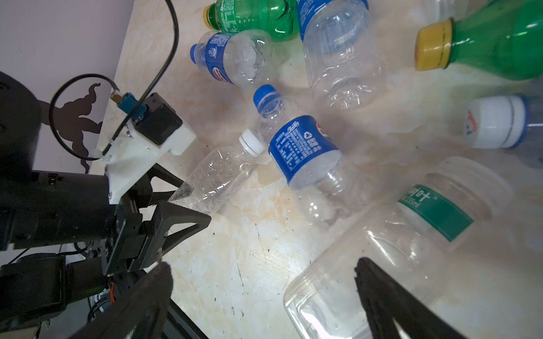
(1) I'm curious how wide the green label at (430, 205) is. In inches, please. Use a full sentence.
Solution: A grasp on the green label at (430, 205) requires a jaw opening of about 0.7 in.
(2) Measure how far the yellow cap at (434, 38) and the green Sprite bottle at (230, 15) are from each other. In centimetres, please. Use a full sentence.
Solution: The segment joining the yellow cap at (434, 38) and the green Sprite bottle at (230, 15) has a length of 21.1 cm.
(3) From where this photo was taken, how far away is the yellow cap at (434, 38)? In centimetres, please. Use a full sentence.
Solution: The yellow cap at (434, 38) is at a depth of 13.7 cm.
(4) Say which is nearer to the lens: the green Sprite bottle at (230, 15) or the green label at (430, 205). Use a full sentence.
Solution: Measured from the camera, the closer of the green Sprite bottle at (230, 15) and the green label at (430, 205) is the green label.
